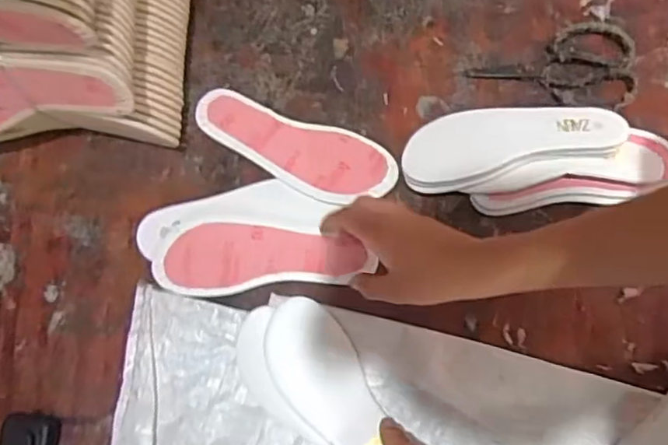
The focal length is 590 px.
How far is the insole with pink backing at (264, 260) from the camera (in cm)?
58.5
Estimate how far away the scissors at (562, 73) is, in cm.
63.2
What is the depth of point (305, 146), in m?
0.603
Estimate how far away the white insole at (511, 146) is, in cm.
59.0
